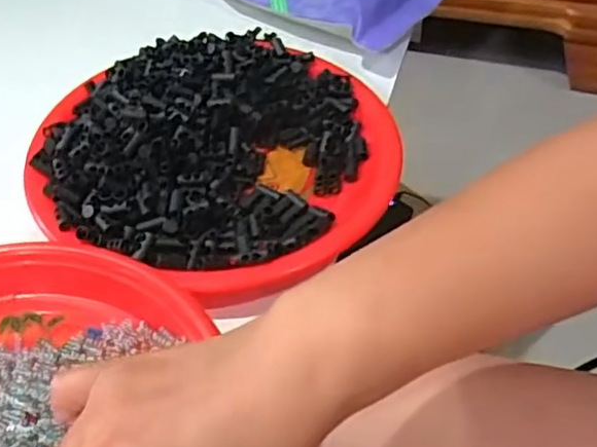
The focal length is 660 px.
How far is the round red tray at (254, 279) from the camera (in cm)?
46.8
